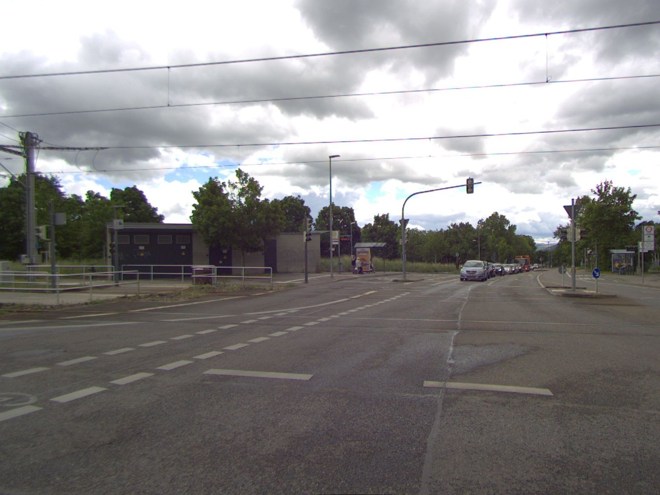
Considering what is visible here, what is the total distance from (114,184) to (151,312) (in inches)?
1702

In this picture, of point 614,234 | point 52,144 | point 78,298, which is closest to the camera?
point 78,298

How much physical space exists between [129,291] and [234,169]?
1360 cm

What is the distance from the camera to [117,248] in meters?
29.6

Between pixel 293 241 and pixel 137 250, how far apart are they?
12.0 metres

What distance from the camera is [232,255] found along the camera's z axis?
33.2 metres

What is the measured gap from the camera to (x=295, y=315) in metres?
10.9

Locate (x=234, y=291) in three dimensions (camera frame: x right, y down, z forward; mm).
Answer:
(-4111, 1817, 17860)

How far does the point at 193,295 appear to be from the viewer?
52.8ft

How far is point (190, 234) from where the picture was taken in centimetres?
3178

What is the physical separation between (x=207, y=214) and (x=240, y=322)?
18.8m

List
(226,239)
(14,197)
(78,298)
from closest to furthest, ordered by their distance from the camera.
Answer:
(78,298), (226,239), (14,197)

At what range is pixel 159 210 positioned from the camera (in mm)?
48620

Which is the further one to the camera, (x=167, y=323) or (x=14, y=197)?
(x=14, y=197)

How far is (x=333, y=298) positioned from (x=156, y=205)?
39.1 meters

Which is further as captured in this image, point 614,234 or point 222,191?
point 614,234

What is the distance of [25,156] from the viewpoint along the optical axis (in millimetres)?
24665

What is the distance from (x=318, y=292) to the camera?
56.5 feet

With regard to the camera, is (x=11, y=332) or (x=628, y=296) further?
(x=628, y=296)

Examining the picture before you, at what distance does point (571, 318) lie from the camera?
9959 mm

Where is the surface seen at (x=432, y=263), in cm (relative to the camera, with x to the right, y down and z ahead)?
(1573, 237, 6154)

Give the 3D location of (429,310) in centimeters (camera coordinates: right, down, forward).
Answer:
(292, 176, 1168)

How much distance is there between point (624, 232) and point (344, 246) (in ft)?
118
